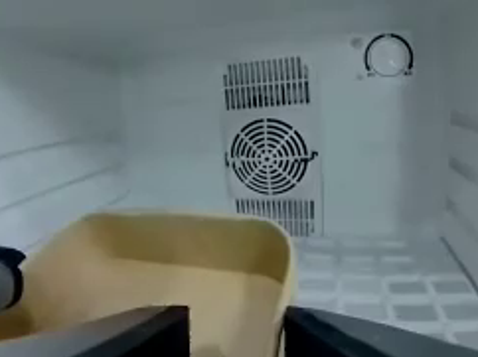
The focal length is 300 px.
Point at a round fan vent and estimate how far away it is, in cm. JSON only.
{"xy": [269, 158], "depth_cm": 30.0}
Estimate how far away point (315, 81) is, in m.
0.280
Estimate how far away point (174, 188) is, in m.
0.358
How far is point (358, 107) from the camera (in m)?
0.272
